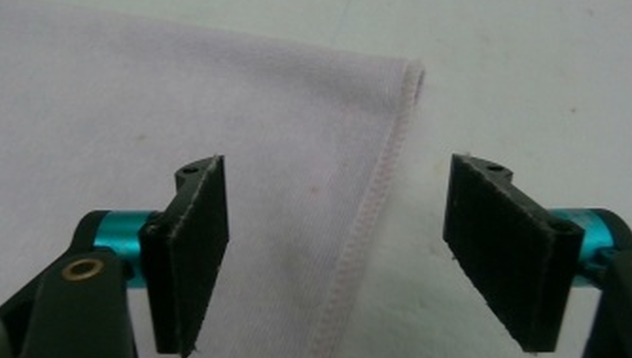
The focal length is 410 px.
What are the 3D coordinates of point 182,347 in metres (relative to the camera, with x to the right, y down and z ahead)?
(-0.023, 0.029, 0.071)

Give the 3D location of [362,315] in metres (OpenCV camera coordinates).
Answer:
(0.013, 0.040, 0.122)

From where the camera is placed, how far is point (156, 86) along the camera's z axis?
176 millimetres

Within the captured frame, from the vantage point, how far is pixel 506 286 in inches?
3.13

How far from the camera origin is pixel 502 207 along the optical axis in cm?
8.0

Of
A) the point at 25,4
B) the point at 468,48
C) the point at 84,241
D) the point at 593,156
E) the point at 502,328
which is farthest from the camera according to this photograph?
the point at 25,4

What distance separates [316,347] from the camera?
119mm

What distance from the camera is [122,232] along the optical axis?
0.074 metres

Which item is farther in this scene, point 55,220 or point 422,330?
point 55,220

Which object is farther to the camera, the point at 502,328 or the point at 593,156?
the point at 593,156

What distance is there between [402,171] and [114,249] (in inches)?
3.90

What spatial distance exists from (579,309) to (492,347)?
2.5cm

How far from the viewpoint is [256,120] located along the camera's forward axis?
16.1 cm

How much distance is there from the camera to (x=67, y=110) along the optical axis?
0.173m

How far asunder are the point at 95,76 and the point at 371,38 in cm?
12.6

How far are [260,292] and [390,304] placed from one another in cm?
4.0

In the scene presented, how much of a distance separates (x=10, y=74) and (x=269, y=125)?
0.136 metres

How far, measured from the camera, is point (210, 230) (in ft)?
0.281

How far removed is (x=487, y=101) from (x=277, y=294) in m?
0.104

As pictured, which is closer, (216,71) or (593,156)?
(593,156)

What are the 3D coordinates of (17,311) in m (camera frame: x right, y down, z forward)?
(-0.046, 0.021, 0.062)

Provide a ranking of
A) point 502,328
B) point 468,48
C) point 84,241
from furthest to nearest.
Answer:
point 468,48, point 502,328, point 84,241

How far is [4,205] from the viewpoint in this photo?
0.498 feet
